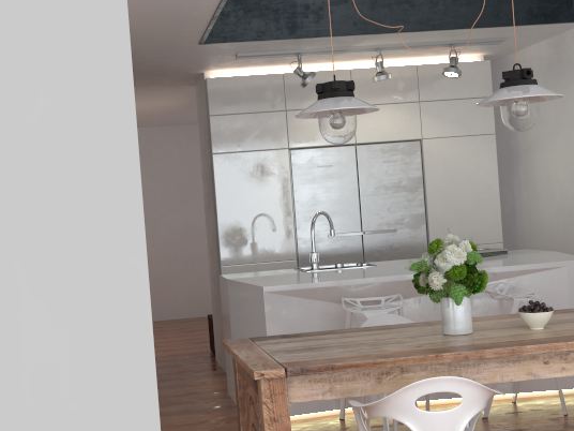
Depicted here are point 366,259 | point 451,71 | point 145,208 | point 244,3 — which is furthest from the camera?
point 145,208

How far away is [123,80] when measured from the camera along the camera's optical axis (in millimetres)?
1711

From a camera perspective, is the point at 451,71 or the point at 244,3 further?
the point at 451,71

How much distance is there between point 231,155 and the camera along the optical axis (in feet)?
25.4

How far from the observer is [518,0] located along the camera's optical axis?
6897 millimetres

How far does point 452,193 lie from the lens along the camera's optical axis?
809 cm

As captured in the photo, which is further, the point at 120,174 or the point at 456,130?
the point at 456,130

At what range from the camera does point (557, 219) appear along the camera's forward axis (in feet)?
25.4

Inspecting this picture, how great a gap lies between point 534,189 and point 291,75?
2233 mm

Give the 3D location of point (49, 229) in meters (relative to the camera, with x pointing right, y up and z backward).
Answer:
(-0.43, -0.03, -1.68)

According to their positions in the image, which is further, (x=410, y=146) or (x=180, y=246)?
(x=180, y=246)

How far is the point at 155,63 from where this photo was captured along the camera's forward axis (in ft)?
23.5

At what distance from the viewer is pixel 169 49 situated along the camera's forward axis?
21.7 feet

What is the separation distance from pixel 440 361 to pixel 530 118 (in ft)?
3.99

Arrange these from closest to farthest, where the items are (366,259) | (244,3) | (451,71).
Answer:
(244,3)
(451,71)
(366,259)

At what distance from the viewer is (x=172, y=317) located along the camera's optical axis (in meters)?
12.2

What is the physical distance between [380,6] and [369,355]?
3.52m

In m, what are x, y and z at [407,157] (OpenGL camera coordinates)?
(1.00, 0.48, -8.03)

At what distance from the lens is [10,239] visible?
1.67 meters

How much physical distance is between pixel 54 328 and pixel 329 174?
20.6 feet

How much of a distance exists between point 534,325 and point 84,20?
3036 mm

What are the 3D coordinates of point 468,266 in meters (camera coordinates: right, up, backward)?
(0.80, -0.23, -4.27)

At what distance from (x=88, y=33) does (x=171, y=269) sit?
10.6 m
